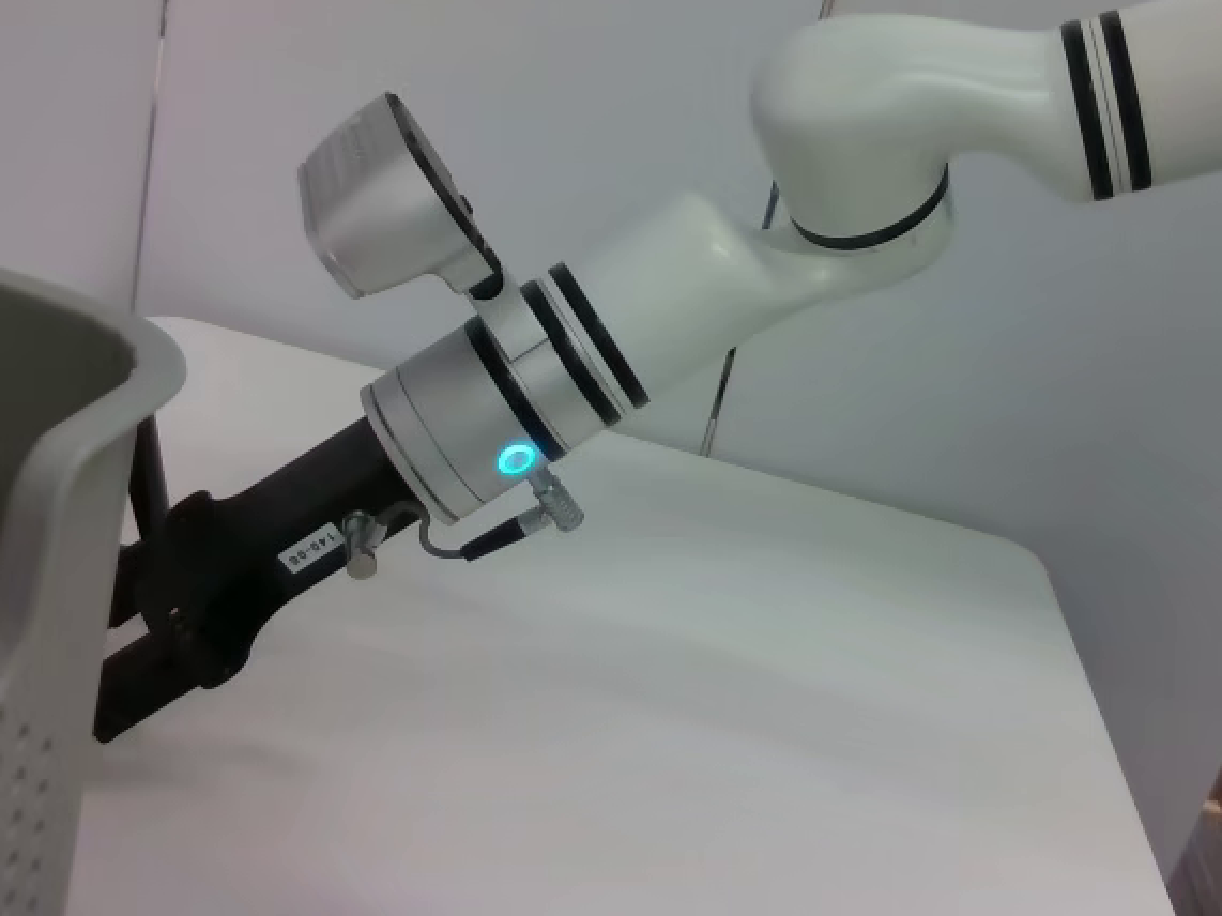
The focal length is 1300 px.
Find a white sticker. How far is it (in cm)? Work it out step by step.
Position in the image: (326, 540)
Opposite edges: (285, 564), (338, 532)
Apparent size = √((338 - 285)² + (564 - 532)²) = 62 px
True size ≈ 1.9 cm
Depth = focal length × true size / apparent size = 1300 × 1.9 / 62 = 39.8 cm
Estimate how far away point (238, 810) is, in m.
0.42
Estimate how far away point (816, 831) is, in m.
0.49
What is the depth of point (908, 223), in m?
0.41
